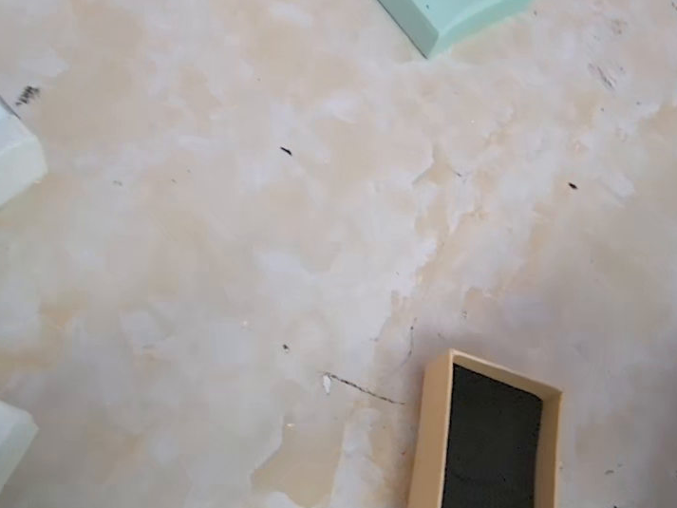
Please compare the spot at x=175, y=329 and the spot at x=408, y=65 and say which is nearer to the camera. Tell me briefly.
It looks like the spot at x=175, y=329 is nearer.
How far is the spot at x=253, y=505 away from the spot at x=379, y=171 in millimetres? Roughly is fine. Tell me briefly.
Around 155 millimeters.
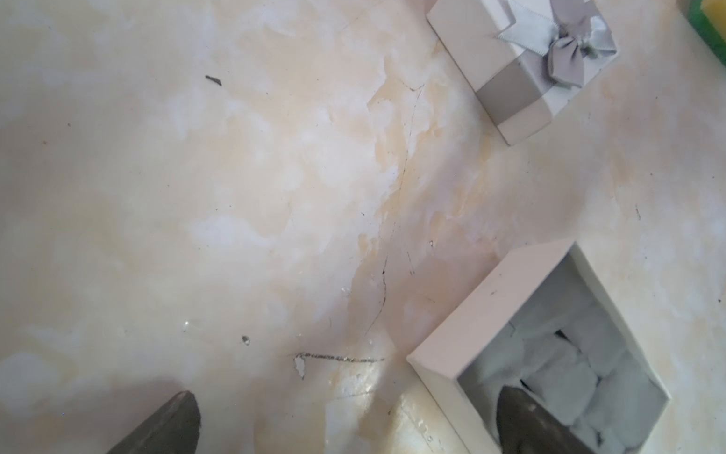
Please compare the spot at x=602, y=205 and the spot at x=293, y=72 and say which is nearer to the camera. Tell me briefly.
It looks like the spot at x=293, y=72 is nearer.
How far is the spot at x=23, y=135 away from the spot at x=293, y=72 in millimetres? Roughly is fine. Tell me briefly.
Around 91 millimeters.
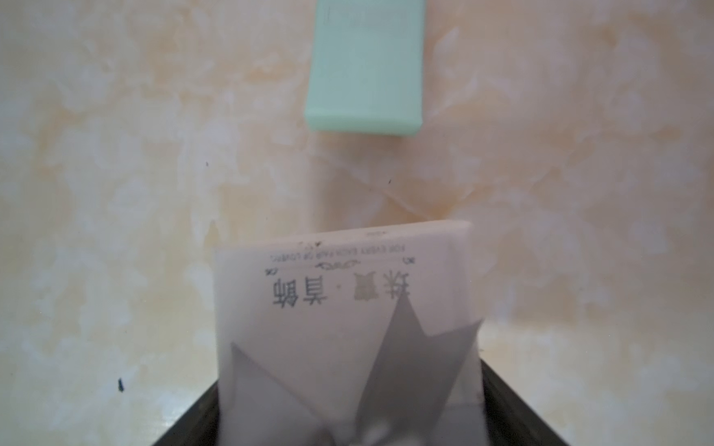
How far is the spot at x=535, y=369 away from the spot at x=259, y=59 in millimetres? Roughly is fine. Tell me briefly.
Around 209 millimeters.
